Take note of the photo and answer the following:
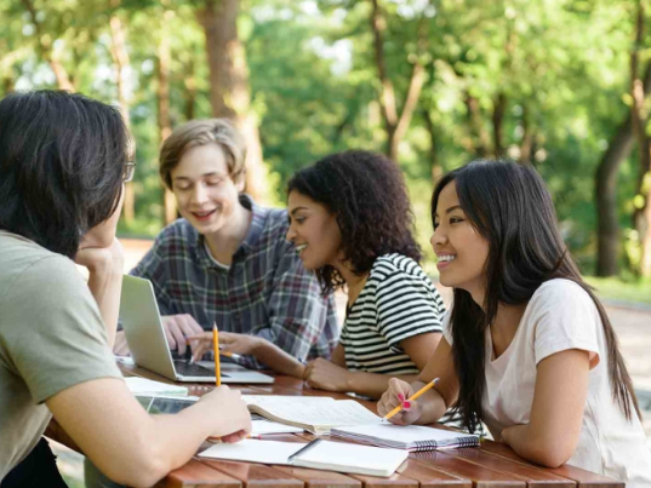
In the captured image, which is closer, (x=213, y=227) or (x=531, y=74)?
(x=213, y=227)

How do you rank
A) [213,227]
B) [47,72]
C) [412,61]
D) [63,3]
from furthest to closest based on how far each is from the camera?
[47,72]
[412,61]
[63,3]
[213,227]

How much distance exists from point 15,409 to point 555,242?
1395 millimetres

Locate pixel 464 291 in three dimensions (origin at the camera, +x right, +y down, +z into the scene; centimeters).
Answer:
(38, 13, 284)

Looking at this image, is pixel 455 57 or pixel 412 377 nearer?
pixel 412 377

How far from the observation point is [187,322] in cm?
380

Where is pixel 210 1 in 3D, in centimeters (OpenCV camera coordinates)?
(-140, -296, 1272)

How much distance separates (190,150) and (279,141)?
28.0 m

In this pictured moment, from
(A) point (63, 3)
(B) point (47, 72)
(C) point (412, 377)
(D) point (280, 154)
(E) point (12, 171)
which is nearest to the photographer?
(E) point (12, 171)

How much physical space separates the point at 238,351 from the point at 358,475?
1.64 meters

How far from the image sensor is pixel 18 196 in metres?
2.04

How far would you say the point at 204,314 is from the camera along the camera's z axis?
4358 mm

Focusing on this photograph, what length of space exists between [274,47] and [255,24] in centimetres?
118

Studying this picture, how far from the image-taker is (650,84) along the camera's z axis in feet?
63.8

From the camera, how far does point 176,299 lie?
4.38 meters

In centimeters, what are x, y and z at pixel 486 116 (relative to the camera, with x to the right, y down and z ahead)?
(397, -314, 2573)

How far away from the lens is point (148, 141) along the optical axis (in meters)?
37.2

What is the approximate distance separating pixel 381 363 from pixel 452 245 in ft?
2.87

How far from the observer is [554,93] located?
2195 cm

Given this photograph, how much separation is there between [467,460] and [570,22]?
58.2 ft

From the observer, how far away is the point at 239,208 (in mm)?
4402

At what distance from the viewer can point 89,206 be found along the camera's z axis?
209 centimetres

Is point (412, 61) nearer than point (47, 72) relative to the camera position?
Yes
